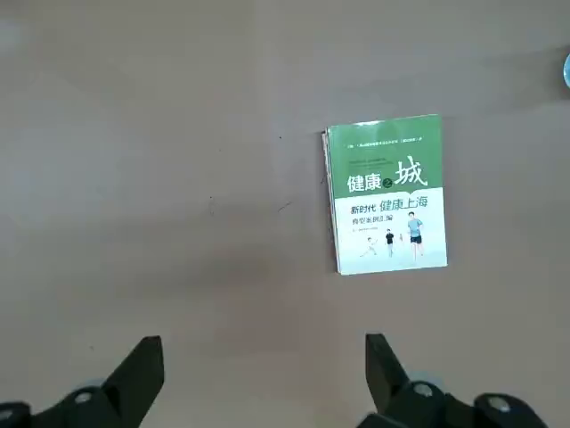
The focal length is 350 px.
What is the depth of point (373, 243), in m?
0.555
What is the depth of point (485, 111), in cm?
56.3
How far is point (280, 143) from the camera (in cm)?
57.6
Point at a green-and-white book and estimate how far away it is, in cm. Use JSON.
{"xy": [385, 177], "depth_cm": 53.9}
